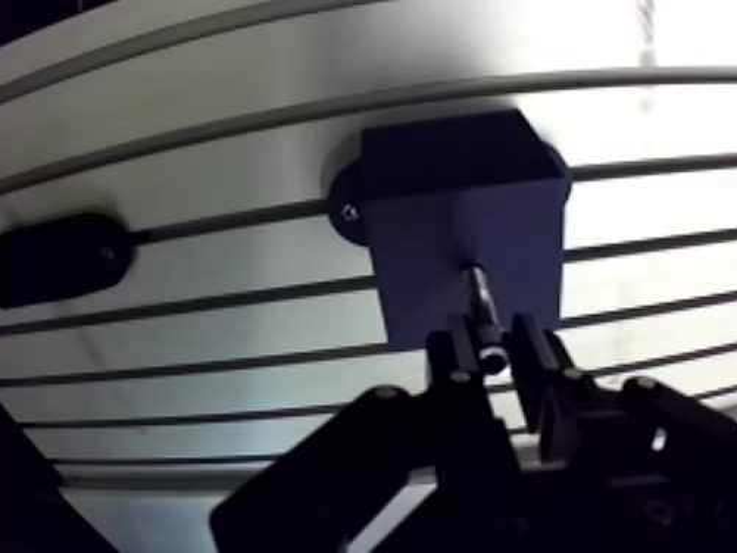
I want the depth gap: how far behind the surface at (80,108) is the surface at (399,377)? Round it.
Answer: Approx. 0.11 m
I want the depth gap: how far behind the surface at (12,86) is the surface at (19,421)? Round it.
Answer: Approx. 0.15 m
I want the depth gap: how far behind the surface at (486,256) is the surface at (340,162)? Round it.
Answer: Approx. 0.05 m
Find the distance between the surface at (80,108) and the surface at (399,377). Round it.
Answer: Approx. 0.24 m
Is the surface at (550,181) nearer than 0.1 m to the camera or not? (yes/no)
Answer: No
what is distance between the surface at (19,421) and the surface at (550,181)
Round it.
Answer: Approx. 0.44 m
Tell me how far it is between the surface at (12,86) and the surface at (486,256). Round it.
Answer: Approx. 0.25 m
